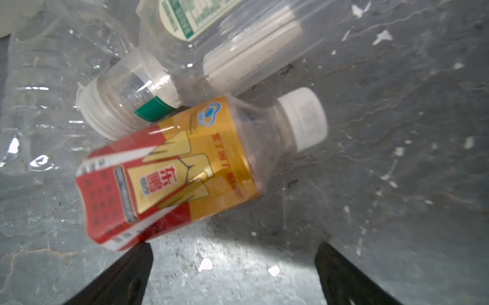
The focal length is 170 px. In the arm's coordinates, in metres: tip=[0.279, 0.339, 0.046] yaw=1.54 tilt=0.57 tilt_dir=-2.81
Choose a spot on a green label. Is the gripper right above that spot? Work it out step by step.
Green label: pixel (155, 109)
Spot straight below the gripper: (242, 226)
Gap right in the image ≈ -0.050 m
Gap up in the image ≈ 0.076 m
Image right, in the arm's axes = (cos(yaw), sin(yaw)) = (cos(1.54), sin(1.54)) = (0.031, 1.000)
Image up, in the arm's axes = (-sin(yaw), cos(yaw)) = (-1.000, 0.031)
Move = gap right × image right + gap up × image up = -0.050 × (0.031, 1.000) + 0.076 × (-1.000, 0.031) = (-0.078, -0.048) m
New position = tip + move = (0.279, 0.339) + (-0.078, -0.048) = (0.201, 0.291) m
Distance to move = √((-0.078)² + (-0.048)²) = 0.092 m
Lined up (within 0.02 m)? 0.092 ≥ 0.02, so no
